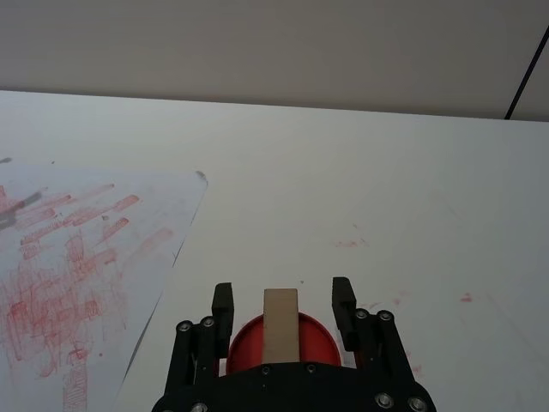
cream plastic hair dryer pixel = Cream plastic hair dryer not visible
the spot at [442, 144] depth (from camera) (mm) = 316
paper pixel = [78, 258]
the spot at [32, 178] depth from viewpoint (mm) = 333
